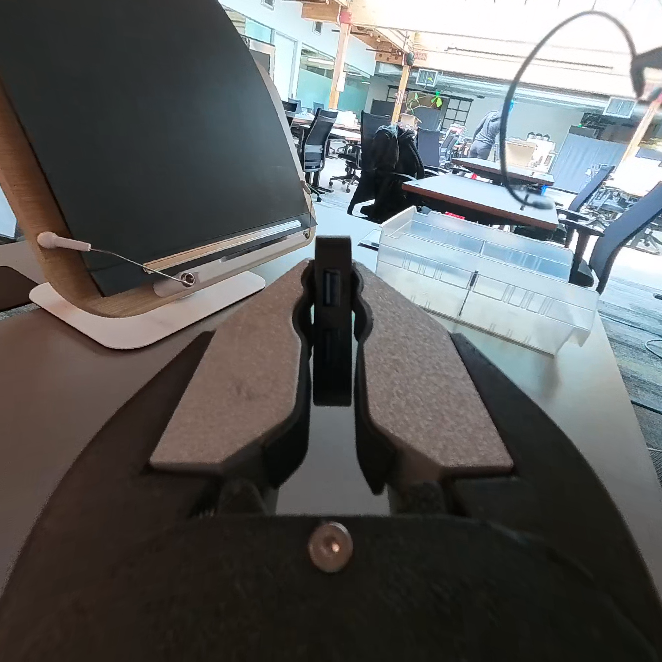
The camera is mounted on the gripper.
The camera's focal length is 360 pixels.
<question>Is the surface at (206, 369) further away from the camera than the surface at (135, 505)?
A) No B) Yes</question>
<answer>B</answer>
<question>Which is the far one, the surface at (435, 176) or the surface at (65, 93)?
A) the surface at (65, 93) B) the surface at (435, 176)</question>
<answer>B</answer>
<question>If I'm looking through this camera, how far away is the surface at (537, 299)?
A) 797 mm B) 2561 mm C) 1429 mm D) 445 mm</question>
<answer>D</answer>
